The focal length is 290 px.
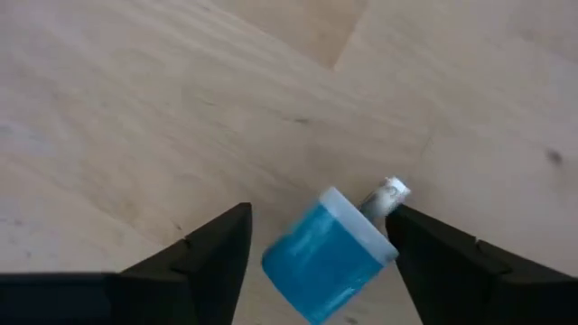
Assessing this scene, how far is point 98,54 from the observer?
0.384ft

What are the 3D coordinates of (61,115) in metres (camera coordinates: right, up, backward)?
(-0.093, 0.020, -0.118)

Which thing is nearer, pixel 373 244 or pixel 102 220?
pixel 373 244

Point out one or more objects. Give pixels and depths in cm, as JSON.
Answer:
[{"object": "blue-and-white plastic plug adapter", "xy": [330, 255], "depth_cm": 8.9}]

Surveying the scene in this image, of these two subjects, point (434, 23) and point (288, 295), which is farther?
point (434, 23)

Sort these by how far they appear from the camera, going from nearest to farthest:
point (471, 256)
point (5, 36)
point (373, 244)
point (471, 256) → point (373, 244) → point (5, 36)

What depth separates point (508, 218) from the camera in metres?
0.12

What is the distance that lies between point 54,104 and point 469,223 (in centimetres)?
17.6

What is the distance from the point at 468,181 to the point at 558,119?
4.5cm

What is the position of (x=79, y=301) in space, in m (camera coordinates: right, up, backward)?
(-0.026, -0.017, -0.035)

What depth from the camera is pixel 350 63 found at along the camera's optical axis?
0.12 meters

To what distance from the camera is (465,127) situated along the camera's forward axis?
118 millimetres

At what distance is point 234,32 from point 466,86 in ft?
0.32

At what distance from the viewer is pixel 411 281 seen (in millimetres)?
89

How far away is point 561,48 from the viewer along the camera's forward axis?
4.61 inches

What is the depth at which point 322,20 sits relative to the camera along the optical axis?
0.383 feet

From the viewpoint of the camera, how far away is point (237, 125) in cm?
11.8

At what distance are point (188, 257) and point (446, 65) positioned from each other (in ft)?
0.39
